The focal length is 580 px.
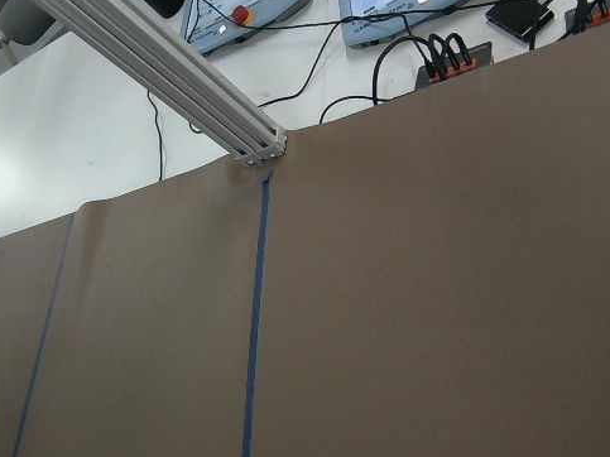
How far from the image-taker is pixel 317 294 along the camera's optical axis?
59.7 cm

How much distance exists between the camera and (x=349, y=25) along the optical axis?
0.843 meters

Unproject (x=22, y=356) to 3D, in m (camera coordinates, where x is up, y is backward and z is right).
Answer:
(-0.192, -0.850, -0.423)

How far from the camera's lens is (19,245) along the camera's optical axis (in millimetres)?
986

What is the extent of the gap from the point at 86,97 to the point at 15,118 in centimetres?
31.8

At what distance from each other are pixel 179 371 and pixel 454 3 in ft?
1.865

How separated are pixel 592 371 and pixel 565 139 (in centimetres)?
20.0

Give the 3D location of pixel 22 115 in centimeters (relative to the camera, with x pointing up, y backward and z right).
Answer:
(29.2, -146.6, -73.0)

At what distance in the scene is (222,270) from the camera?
68.5cm

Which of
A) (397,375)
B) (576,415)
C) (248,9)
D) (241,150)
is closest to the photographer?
(576,415)

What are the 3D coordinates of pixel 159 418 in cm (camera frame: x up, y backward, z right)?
(-21.4, -64.9, -16.3)

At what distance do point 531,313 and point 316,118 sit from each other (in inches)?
18.54

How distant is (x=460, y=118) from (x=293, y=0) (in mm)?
483

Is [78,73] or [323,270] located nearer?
[323,270]

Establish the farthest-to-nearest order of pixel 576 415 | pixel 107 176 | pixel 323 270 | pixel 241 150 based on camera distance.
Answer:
pixel 107 176, pixel 241 150, pixel 323 270, pixel 576 415

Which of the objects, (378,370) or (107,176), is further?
(107,176)

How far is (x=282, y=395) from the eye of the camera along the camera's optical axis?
0.573 m

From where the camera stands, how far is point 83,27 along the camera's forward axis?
20.48 inches

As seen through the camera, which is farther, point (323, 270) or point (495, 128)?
point (323, 270)

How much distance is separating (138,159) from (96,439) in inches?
21.62

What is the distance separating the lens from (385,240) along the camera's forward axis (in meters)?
0.577

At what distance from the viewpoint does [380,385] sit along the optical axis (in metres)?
0.521

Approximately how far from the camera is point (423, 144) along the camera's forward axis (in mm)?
597
